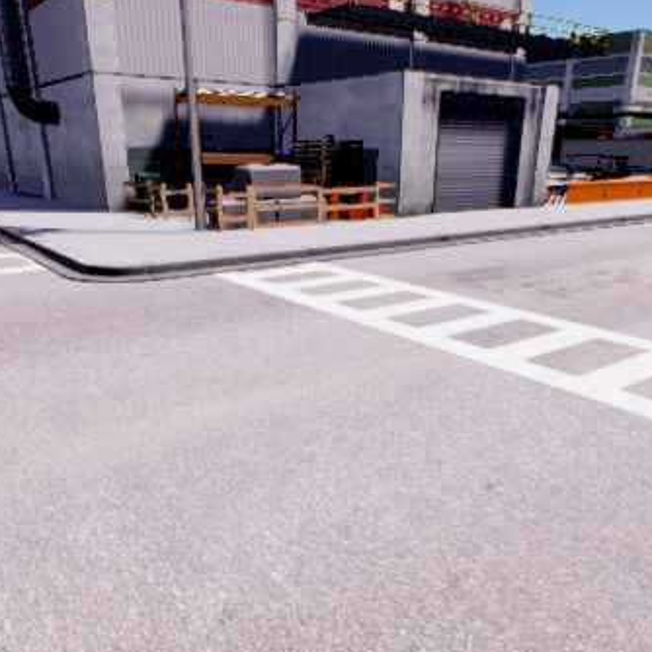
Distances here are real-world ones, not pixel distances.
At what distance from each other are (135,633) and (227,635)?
0.54 meters

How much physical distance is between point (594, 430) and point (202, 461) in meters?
3.91

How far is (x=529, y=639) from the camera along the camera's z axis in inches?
134

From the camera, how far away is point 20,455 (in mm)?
5652

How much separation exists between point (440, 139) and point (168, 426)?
21164 millimetres

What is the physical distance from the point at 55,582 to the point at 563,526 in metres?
3.61

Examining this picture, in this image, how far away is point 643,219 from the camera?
84.9 ft

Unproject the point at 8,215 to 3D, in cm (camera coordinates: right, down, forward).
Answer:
(-1172, -391, 2389)

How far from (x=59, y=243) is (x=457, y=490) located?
49.0 feet

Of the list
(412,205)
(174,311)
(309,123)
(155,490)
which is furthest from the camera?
(309,123)

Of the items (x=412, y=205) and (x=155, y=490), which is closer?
(x=155, y=490)

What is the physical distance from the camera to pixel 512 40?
3262 cm

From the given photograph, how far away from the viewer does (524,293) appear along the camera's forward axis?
12.5m

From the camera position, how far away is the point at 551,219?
2377 cm

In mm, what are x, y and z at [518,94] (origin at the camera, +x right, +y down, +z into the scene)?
(7818, -9167, 26588)

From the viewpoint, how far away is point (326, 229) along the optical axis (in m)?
20.4

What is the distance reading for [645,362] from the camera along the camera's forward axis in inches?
330

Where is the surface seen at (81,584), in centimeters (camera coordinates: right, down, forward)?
(-159, 169, 388)

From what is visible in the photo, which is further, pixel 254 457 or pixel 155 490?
pixel 254 457

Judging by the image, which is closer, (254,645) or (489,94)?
(254,645)

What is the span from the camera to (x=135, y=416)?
653 centimetres

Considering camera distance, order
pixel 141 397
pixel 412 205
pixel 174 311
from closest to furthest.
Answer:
pixel 141 397 → pixel 174 311 → pixel 412 205

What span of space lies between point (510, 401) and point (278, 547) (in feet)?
12.2
